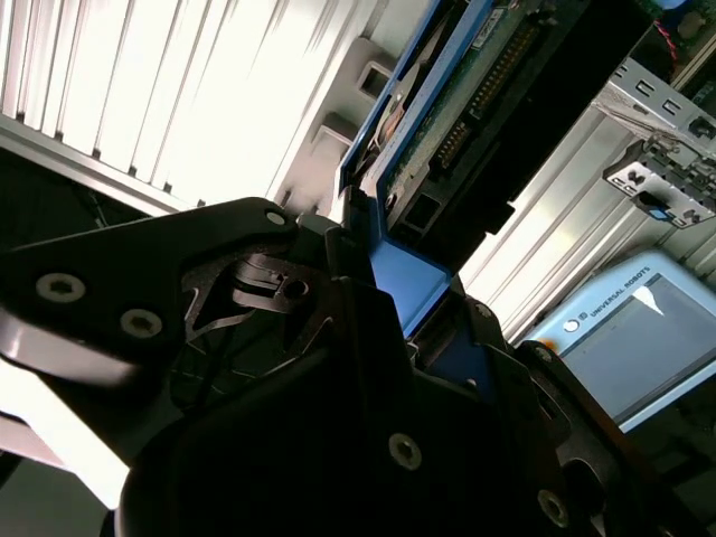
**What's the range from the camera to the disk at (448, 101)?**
around 137 mm

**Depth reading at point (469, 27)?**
around 140 mm

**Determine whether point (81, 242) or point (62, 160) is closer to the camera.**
point (81, 242)

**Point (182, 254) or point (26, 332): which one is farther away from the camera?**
point (182, 254)

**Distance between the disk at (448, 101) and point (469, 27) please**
around 26 mm

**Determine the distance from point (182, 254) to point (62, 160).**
around 500 mm

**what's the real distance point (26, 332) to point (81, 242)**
around 19 mm

